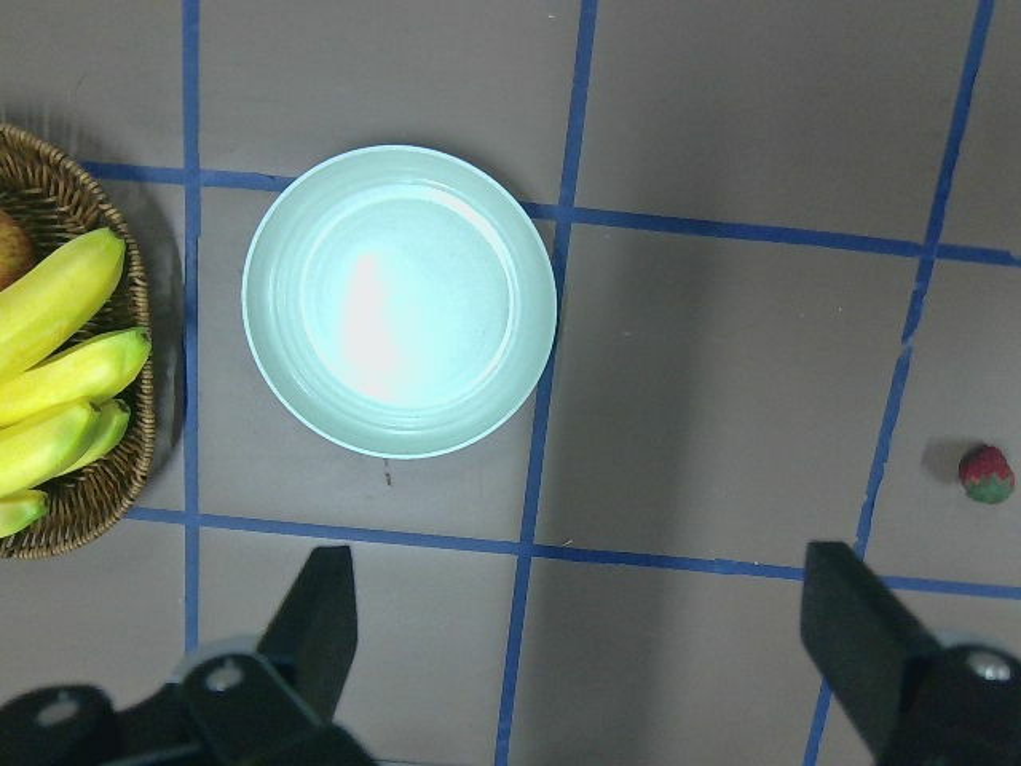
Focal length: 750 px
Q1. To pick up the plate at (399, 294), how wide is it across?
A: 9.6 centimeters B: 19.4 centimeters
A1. B

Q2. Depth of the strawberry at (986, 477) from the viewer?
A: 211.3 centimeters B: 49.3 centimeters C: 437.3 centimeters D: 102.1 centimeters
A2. B

